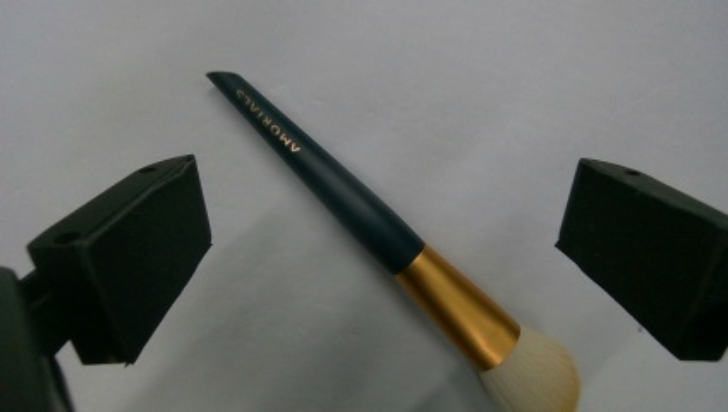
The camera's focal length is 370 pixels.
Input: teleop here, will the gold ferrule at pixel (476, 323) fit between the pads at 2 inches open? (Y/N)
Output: Y
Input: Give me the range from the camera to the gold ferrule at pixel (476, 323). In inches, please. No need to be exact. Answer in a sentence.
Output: The distance between the camera and the gold ferrule at pixel (476, 323) comes out to 5 inches.
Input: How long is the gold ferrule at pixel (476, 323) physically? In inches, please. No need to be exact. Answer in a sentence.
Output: Measured along its longest side, the gold ferrule at pixel (476, 323) is about 2 inches.
